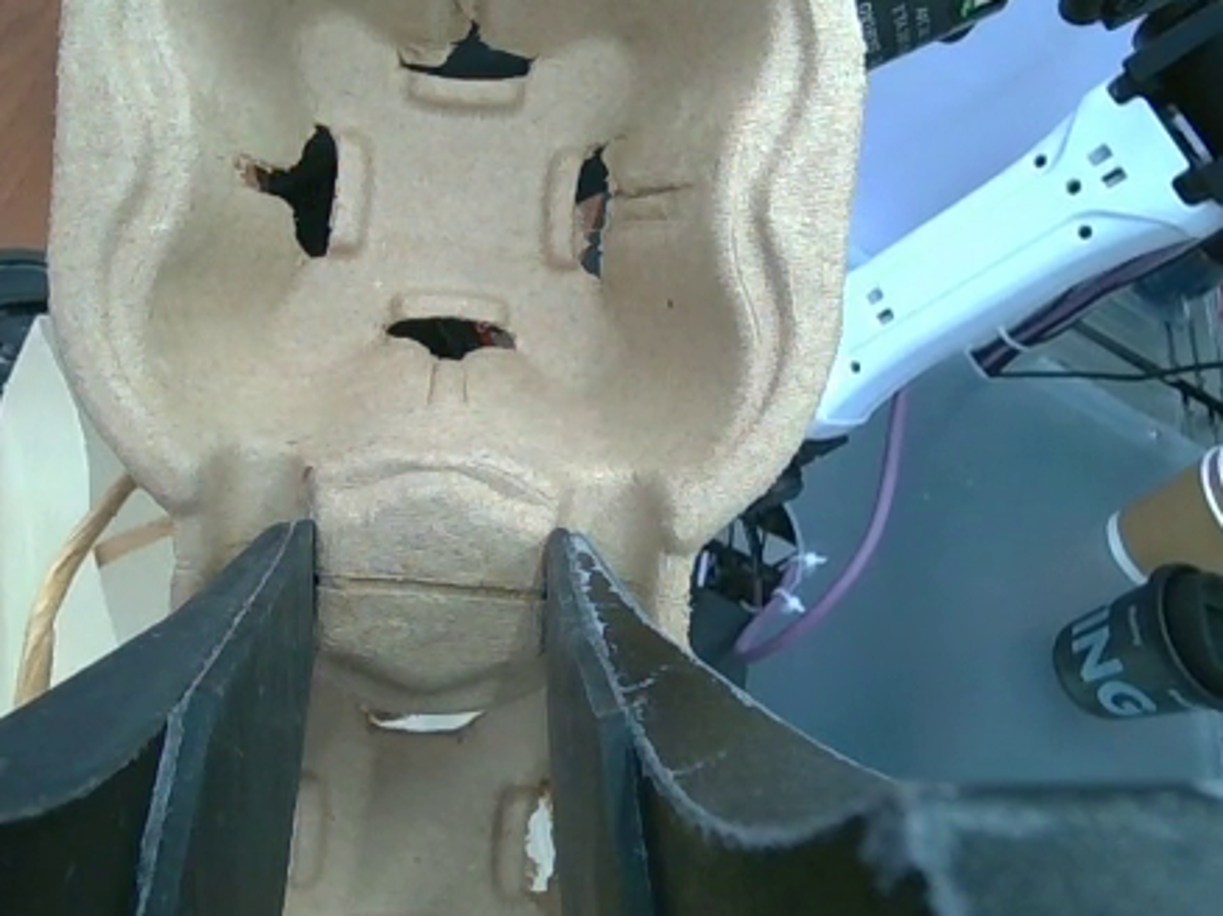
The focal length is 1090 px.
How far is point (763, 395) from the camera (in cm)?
14.8
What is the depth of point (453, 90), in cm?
17.3
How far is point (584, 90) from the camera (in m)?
0.171
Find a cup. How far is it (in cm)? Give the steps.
Pixel: (1179, 646)
Opposite edges: (1161, 571), (1168, 714)
Size in the image = sqrt((1168 - 1161)**2 + (714 - 571)**2) = 143 px
Real size ~ 8.7 cm
Distance from the camera = focal length * real size / size in the image = 1090 * 8.7 / 143 = 66.3 cm
